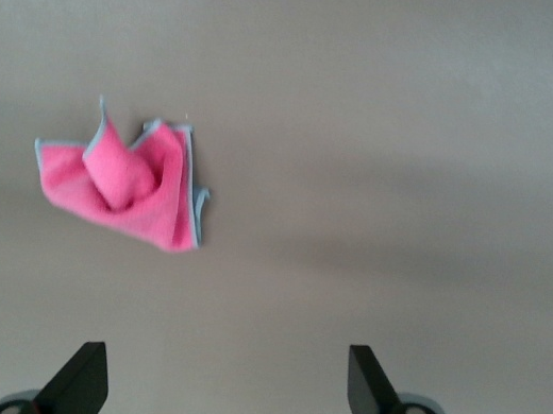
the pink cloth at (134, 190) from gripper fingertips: 0.271 m.
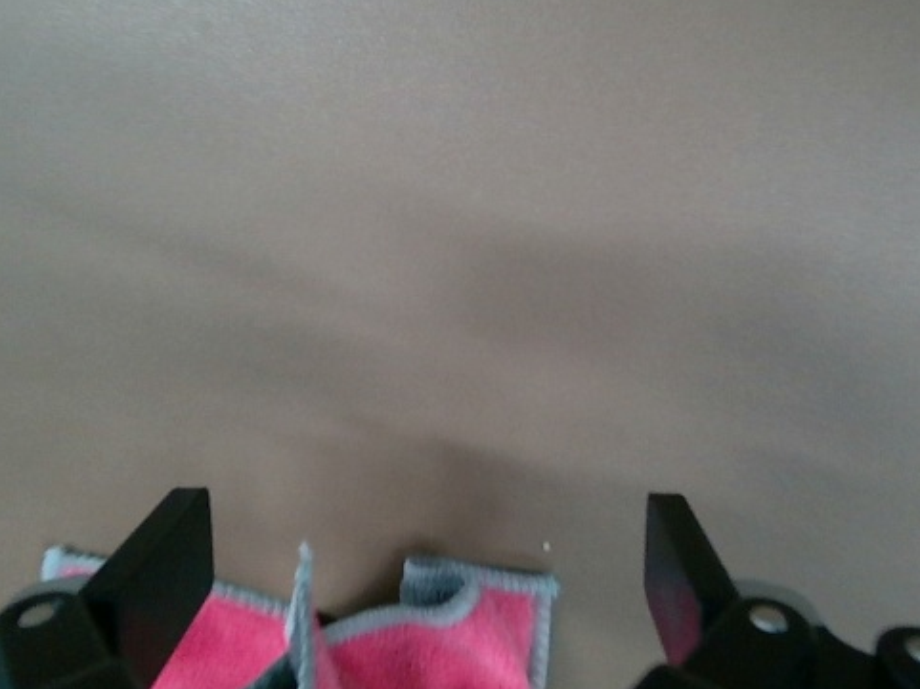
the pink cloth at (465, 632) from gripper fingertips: 0.075 m.
